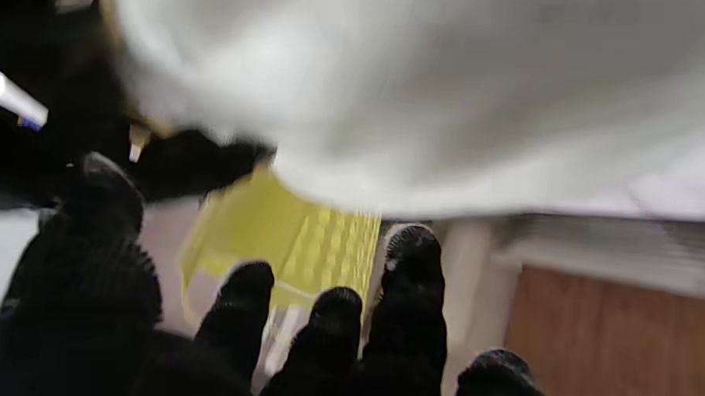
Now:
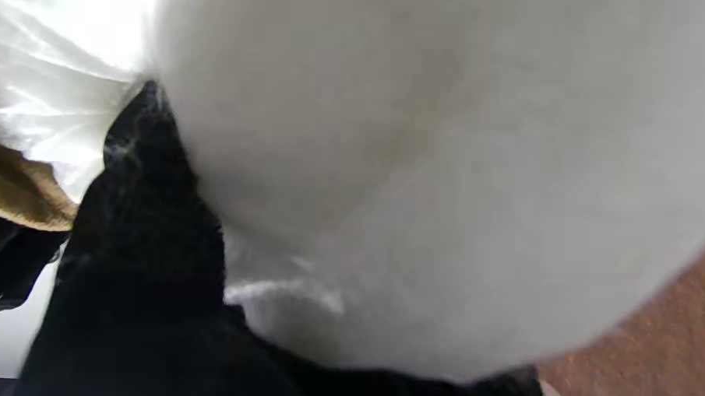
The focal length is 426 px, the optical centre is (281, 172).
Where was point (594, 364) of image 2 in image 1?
out of view
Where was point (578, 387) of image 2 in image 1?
out of view
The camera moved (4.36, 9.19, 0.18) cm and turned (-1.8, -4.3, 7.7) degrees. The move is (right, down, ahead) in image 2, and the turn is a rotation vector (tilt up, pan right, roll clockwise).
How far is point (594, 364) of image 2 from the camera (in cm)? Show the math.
Same point in image 1: out of view, so can't triangulate
Depth ~ 34.1 cm
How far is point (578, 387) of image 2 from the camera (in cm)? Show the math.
Same point in image 1: out of view, so can't triangulate
Depth ~ 34.2 cm
